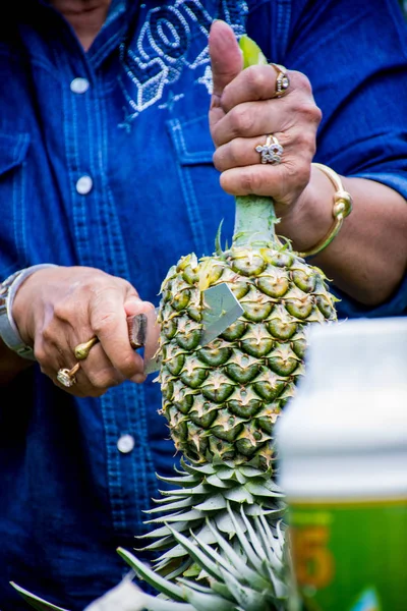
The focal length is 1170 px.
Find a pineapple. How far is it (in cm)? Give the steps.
Location: (232, 417)
Endpoints: (208, 606), (253, 197)
Size in the image = √((253 − 208)² + (606 − 197)²) = 411 px
Physical size ≈ 25.2 cm
Depth = focal length × physical size ÷ size in the image = 1170 × 25.2 ÷ 411 = 71.7 cm
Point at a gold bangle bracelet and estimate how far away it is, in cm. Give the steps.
Location: (336, 210)
Endpoints: (323, 250), (337, 174)
Size in the image = √((337 − 323)² + (250 − 174)²) = 77 px
Physical size ≈ 5.6 cm
Depth = focal length × physical size ÷ size in the image = 1170 × 5.6 ÷ 77 = 85.1 cm
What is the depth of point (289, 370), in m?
0.711
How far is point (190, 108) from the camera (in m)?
1.001
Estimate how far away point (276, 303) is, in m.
0.720
